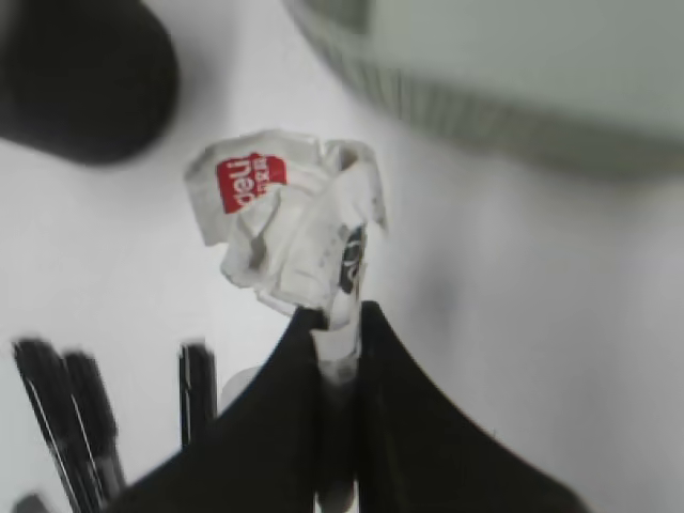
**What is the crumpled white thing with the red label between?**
The black gripper fingers

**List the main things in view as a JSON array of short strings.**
["crumpled white wrapper with a red label", "black gripper fingers", "black rounded object", "pale green rounded object", "thin black pen-like sticks"]

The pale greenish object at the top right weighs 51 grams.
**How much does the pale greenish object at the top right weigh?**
51 grams

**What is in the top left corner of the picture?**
It is a blurry black object with a rounded end.

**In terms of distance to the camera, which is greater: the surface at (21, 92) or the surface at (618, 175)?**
the surface at (618, 175)

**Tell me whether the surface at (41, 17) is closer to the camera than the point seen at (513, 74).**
yes

